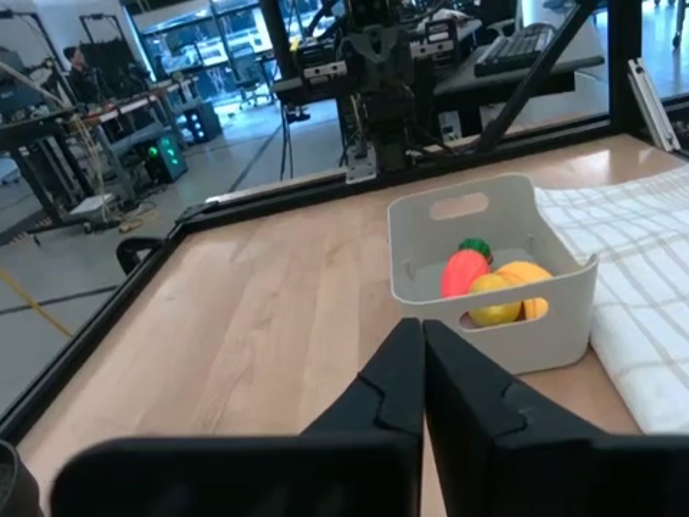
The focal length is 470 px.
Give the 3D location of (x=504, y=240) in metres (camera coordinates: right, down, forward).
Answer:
(0.158, -0.018, 0.447)

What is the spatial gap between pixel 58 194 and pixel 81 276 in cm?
133.3

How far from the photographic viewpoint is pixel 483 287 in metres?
0.349

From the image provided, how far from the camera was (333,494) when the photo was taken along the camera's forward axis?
0.118ft

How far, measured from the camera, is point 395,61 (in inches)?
20.09

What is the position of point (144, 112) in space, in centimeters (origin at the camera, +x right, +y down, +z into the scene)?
(-197.1, -144.1, 476.5)

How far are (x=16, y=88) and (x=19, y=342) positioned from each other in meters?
2.263

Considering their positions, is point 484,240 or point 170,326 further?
point 170,326

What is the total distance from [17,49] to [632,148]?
4.897m

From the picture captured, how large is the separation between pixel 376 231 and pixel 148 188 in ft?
14.458

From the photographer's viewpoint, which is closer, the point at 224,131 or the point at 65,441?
the point at 65,441

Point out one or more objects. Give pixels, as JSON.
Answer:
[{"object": "tupperware", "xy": [490, 273]}]

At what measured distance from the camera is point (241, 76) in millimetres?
4969

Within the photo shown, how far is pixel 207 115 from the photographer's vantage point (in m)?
5.053

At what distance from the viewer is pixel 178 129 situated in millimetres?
5023

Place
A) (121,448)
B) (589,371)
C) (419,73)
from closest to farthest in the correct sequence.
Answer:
(121,448), (589,371), (419,73)

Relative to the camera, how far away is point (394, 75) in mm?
523

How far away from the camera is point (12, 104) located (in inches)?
149.43
